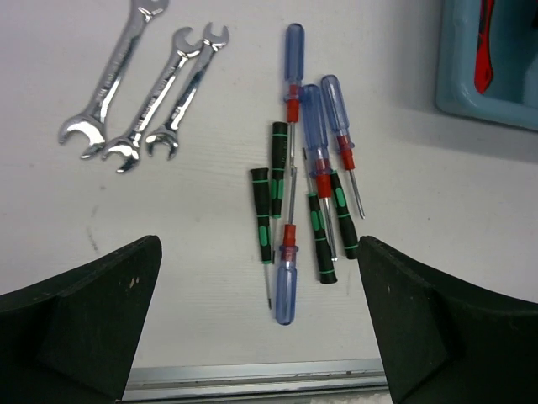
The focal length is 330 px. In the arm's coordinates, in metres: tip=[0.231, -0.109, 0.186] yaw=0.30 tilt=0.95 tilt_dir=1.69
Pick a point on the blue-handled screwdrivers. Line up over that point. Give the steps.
Blue-handled screwdrivers: at (315, 126)
Where the gripper would land: (220, 231)
Offset right in the picture: about 0.096 m
Offset up in the picture: about 0.108 m
Picture right, in the arm's axes = (cos(yaw), sin(yaw)) = (cos(0.30), sin(0.30)) = (0.955, 0.296)
Picture up, in the arm's axes = (-sin(yaw), cos(yaw)) = (-0.296, 0.955)
Move = offset right * picture right + offset up * picture up = 0.096 * (0.955, 0.296) + 0.108 * (-0.296, 0.955) = (0.060, 0.132) m
Target = tip + move = (0.231, -0.109) + (0.060, 0.132) = (0.291, 0.023) m
Distance to move = sqrt(0.060^2 + 0.132^2) = 0.145 m
Lined up before moving (within 0.02 m)? 0.145 >= 0.02, so no
